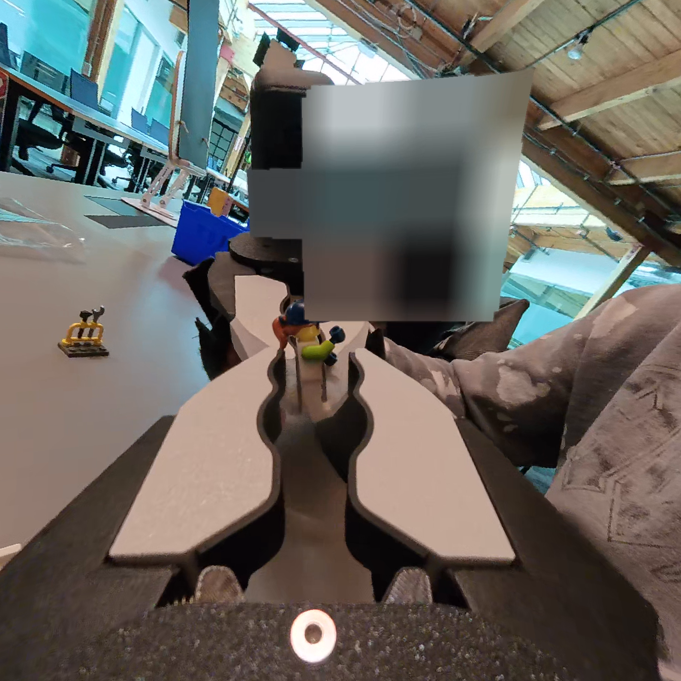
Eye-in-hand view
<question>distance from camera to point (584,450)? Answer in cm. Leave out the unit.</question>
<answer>31.4</answer>
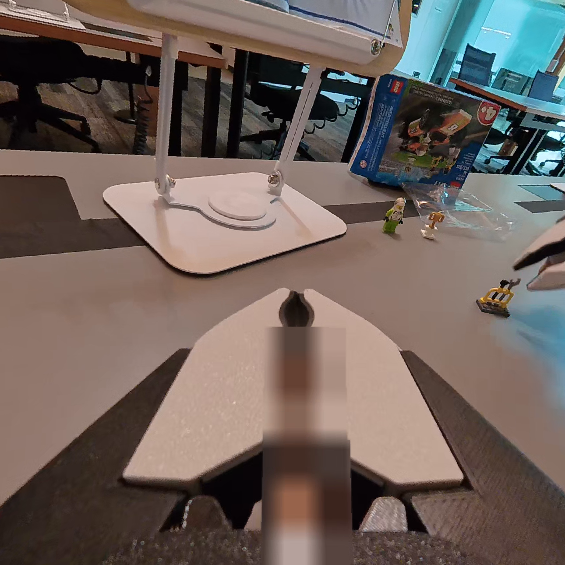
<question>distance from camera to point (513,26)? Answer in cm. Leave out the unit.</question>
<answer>506.9</answer>
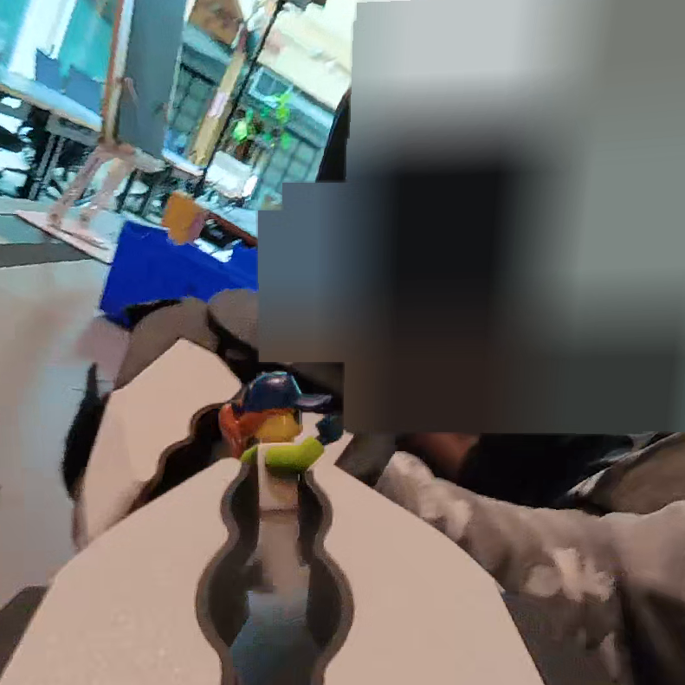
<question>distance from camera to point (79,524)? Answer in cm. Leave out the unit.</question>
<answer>15.8</answer>
